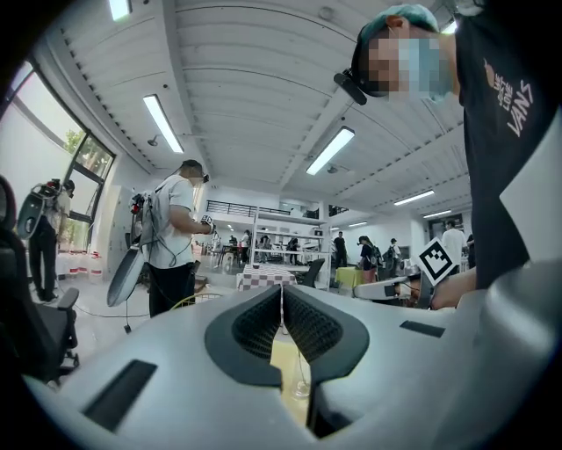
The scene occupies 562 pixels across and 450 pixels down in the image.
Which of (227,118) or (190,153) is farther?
(190,153)

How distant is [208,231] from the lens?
1078 millimetres

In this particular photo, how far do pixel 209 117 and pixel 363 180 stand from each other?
3.830m

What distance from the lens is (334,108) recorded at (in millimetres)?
1365

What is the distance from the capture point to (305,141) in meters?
2.164

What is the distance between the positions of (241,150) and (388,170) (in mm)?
3393

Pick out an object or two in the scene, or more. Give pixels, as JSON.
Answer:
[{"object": "cup", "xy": [303, 387]}]

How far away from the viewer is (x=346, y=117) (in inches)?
61.41

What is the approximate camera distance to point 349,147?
7.160 feet

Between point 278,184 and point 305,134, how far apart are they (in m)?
2.114

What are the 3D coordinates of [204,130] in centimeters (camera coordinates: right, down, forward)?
(-143.6, -170.2, 193.4)

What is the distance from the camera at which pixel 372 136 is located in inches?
70.65

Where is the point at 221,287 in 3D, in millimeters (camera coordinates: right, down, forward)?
(-1459, 1563, 2842)

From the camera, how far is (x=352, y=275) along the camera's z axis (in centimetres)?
292.2

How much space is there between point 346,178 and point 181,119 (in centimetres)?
394.2

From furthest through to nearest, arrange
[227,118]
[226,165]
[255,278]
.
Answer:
[226,165] > [227,118] > [255,278]

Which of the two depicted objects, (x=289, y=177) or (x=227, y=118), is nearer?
(x=227, y=118)

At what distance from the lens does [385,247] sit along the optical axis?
4691 millimetres
